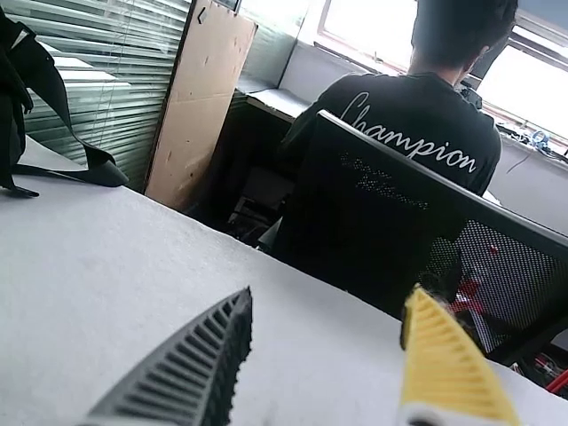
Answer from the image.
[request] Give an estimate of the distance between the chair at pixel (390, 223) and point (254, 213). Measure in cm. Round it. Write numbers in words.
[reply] one hundred sixty-eight centimetres
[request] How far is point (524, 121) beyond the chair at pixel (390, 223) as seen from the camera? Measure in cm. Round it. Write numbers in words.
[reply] one hundred seventy-nine centimetres
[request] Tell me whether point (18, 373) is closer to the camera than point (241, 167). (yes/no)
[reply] yes
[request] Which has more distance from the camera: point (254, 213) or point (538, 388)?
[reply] point (254, 213)
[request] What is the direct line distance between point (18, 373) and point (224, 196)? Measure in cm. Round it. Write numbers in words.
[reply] one hundred seventy-eight centimetres
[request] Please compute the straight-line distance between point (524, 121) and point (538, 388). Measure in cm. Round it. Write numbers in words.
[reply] two hundred twenty-five centimetres
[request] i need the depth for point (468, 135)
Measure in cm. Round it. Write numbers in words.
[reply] eighty-one centimetres
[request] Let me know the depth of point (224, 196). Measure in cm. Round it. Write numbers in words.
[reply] two hundred three centimetres
